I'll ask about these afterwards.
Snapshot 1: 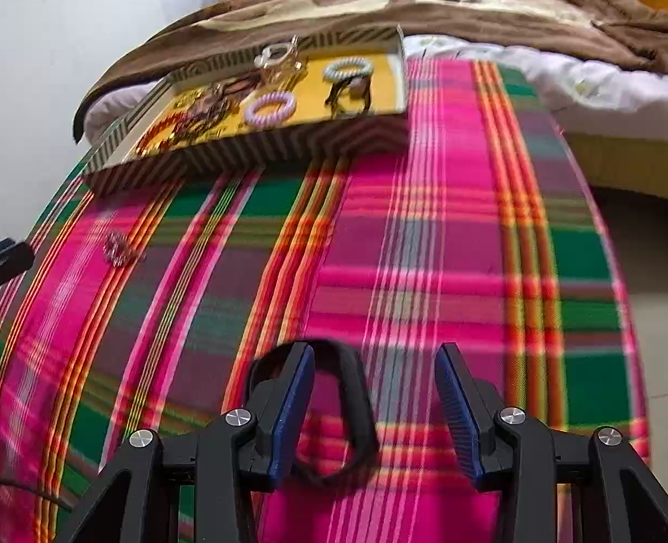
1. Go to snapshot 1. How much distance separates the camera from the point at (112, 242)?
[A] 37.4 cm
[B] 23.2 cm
[B]
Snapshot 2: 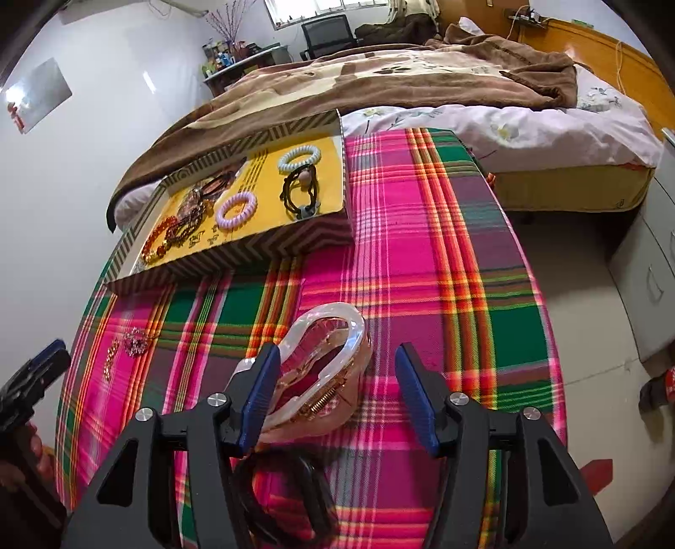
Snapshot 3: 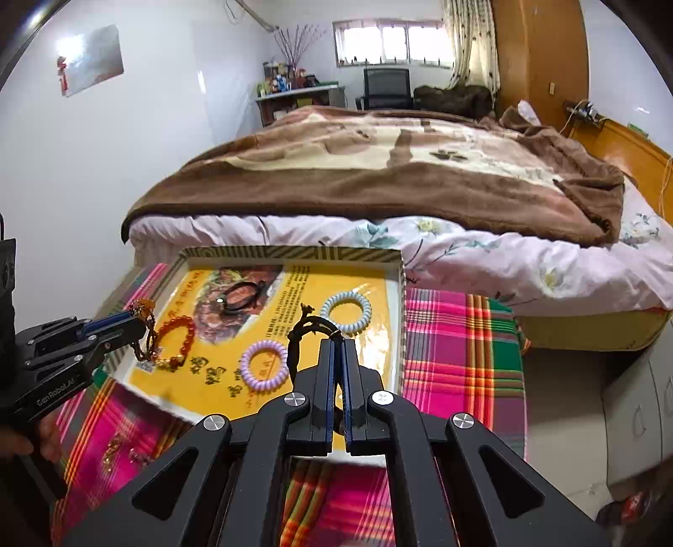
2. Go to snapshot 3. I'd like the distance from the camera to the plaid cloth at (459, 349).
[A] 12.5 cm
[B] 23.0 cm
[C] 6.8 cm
[B]
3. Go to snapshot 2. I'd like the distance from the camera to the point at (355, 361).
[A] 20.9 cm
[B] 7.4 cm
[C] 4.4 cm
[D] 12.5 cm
[D]
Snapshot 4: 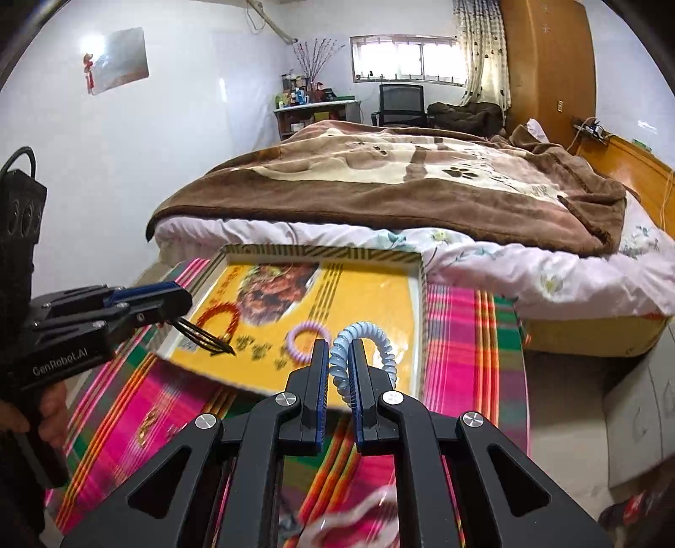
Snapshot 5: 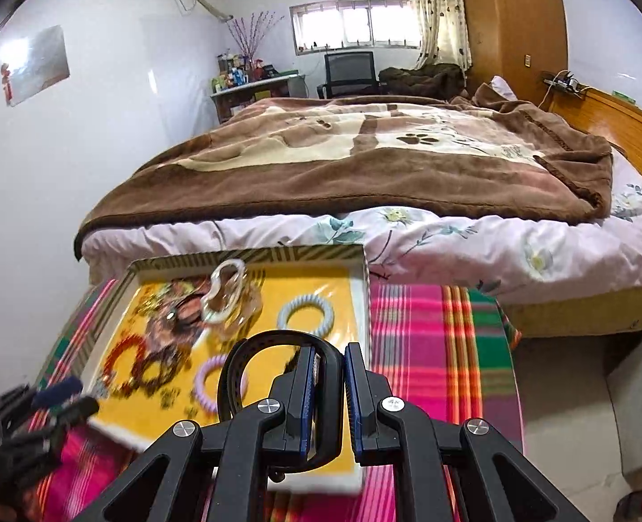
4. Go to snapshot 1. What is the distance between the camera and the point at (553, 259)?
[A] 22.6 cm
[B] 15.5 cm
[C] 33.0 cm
[B]
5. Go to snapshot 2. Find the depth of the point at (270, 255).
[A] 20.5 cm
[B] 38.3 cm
[A]
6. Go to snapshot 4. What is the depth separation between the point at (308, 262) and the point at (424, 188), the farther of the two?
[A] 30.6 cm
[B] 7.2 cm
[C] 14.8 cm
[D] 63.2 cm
[A]
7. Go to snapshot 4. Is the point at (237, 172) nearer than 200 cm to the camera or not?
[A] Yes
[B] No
[A]
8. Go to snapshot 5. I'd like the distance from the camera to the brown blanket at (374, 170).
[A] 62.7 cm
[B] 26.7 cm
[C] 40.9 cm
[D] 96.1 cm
[A]
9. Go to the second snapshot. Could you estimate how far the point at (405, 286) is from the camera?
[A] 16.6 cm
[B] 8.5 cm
[A]
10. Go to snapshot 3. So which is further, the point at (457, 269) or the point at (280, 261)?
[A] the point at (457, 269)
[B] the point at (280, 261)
[A]
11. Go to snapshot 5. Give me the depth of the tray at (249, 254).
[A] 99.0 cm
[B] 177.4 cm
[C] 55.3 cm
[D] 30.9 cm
[D]
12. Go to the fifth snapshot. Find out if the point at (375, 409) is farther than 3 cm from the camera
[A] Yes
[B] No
[A]
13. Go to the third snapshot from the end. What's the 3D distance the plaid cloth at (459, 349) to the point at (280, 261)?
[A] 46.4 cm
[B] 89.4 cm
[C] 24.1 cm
[C]
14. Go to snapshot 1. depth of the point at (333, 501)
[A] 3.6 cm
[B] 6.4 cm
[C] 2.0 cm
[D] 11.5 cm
[D]
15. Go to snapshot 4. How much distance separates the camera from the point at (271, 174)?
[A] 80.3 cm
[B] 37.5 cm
[A]
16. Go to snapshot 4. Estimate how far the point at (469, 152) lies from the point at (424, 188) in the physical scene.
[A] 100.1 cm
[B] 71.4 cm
[B]
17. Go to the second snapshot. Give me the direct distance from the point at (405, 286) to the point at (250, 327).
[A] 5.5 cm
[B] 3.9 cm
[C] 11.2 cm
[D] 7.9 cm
[C]
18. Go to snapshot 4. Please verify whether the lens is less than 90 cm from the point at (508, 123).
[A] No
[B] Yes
[A]
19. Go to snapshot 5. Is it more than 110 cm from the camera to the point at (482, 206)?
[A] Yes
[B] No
[B]
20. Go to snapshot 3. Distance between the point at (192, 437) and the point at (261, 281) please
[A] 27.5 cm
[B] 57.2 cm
[A]
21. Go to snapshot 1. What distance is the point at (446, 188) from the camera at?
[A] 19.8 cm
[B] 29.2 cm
[A]
